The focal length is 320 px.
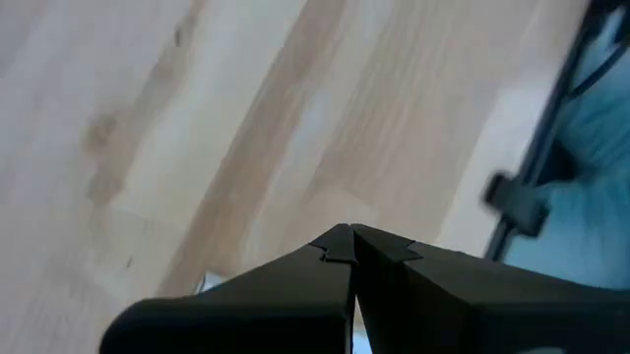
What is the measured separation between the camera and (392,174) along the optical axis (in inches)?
7.94

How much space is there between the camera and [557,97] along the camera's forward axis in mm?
249

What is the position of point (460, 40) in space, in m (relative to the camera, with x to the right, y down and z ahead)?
(0.096, -0.094, 0.212)

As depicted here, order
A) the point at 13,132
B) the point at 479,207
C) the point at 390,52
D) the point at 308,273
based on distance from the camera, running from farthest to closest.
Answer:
the point at 479,207
the point at 390,52
the point at 13,132
the point at 308,273

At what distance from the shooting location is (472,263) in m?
0.061

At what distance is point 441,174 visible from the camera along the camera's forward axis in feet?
0.705

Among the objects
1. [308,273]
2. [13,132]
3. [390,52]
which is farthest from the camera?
[390,52]

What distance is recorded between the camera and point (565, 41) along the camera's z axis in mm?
247

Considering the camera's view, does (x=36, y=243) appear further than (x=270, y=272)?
Yes

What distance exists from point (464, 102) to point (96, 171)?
220mm

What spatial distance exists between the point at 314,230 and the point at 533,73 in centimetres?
20.5

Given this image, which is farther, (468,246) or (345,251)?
(468,246)

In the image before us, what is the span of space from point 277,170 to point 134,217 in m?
0.074

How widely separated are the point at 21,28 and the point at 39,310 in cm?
12.4

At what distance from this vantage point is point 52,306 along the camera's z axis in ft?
0.475

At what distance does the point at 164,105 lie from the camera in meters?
0.155

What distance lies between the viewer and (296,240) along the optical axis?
18.3 centimetres

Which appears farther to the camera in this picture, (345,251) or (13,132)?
(13,132)

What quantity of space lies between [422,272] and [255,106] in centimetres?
13.7

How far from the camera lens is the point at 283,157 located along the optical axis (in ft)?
0.580

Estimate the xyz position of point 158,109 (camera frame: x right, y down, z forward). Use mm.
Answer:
(-77, -34, 154)

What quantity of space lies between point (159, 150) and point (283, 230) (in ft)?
0.249

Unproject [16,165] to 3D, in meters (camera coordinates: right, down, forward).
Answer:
(-0.131, -0.006, 0.137)
